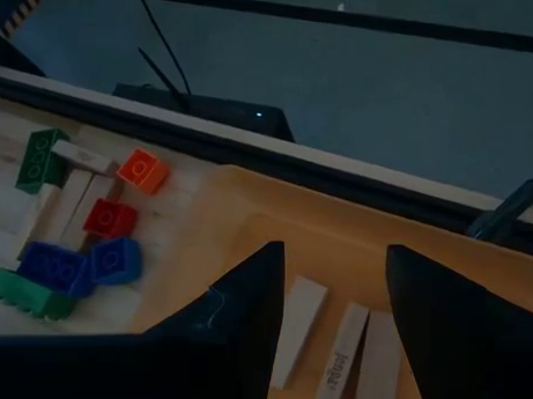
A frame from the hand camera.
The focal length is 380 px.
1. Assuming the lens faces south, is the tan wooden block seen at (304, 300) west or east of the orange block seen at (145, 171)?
West
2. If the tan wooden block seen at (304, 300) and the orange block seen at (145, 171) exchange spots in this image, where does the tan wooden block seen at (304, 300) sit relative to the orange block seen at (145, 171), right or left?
Left
